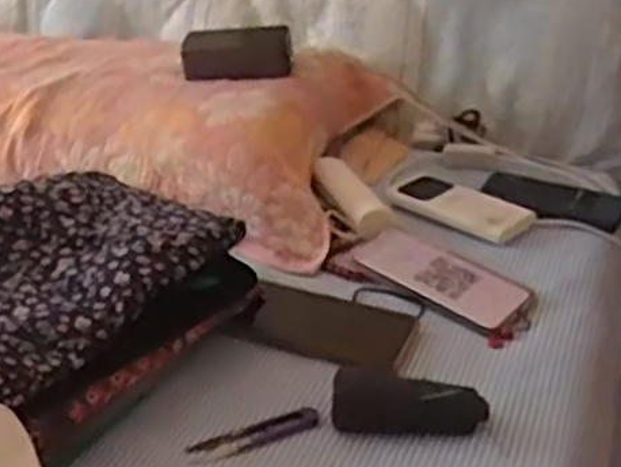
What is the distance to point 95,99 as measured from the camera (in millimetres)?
1037

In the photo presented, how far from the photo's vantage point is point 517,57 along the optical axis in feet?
3.796

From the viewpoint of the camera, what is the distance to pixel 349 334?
81.2 centimetres

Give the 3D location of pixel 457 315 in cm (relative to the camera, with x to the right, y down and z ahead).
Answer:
(12.8, 7.1, 81.2)

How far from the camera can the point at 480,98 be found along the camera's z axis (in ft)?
3.854

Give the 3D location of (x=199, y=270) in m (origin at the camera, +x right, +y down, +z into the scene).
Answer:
(-0.089, 0.030, 0.722)

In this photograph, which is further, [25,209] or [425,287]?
[425,287]

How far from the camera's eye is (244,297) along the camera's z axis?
770mm

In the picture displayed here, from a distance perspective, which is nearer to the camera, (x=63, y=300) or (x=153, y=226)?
(x=63, y=300)

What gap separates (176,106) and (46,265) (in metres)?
0.356

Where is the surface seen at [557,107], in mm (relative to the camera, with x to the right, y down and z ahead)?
(305, -157, 1140)

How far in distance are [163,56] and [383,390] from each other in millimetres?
603

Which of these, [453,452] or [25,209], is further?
[25,209]

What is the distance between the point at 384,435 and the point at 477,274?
234mm

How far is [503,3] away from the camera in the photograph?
113.7cm

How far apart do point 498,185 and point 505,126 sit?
12.3 centimetres

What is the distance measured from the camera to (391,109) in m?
1.196

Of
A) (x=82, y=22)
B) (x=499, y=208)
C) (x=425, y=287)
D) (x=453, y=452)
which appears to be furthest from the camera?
(x=82, y=22)

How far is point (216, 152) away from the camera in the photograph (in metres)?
0.921

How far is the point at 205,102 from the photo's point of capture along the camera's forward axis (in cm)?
100.4

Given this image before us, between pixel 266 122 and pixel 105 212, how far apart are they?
26.4cm

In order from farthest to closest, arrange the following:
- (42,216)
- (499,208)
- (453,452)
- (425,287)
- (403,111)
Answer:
(403,111)
(499,208)
(425,287)
(42,216)
(453,452)

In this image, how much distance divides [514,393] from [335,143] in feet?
1.563
